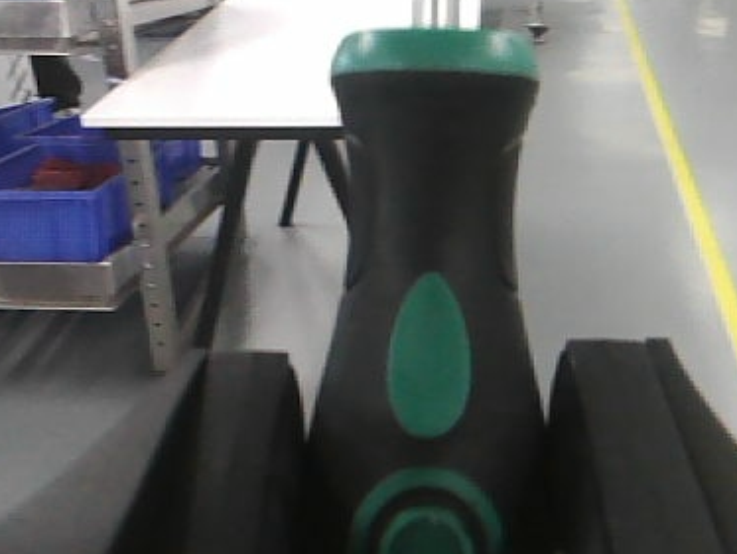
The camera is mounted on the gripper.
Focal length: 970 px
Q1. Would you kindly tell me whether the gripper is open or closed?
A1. Partly open, around a handle

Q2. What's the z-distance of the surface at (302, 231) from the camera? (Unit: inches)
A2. 108.0 inches

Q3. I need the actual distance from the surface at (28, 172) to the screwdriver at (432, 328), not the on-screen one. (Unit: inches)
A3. 89.4 inches

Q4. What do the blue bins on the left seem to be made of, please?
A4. They look like plastic

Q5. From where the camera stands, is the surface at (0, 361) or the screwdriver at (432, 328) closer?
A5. the screwdriver at (432, 328)

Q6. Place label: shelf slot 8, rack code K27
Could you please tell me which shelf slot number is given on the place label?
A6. The label gives shelf slot 8.

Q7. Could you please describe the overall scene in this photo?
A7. A black and green handle with a metal shaft at its top stands upright between two dark gripper jaws. Behind it is a white-topped table with dark legs, next to a metal shelving rack holding blue bins. The floor is grey, with a yellow line running along the right side.

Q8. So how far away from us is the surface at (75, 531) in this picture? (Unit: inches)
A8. 3.1 inches

